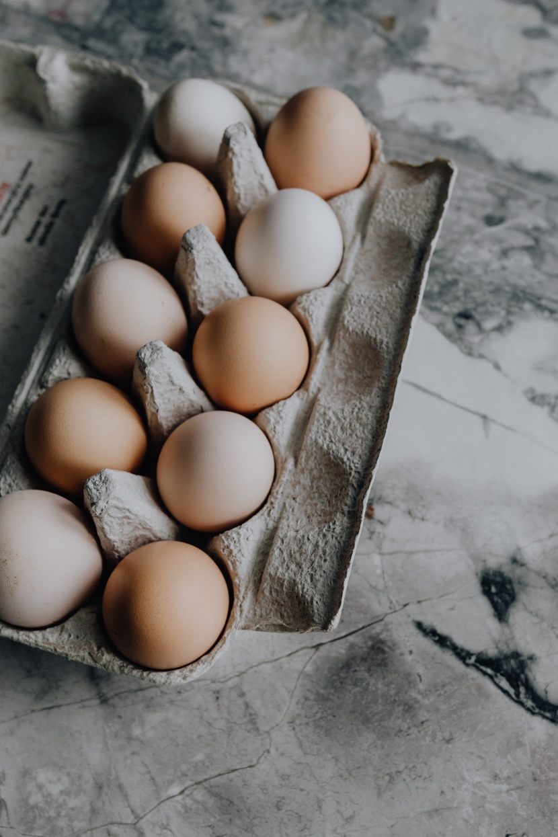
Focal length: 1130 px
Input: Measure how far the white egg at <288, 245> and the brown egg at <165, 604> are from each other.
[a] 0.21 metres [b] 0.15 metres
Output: b
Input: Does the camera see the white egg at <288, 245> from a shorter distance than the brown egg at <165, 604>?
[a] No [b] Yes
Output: a
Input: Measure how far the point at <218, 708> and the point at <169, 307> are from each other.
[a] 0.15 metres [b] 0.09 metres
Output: a
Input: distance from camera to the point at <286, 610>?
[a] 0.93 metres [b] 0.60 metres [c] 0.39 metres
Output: c
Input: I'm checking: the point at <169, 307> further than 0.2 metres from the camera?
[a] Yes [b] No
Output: a
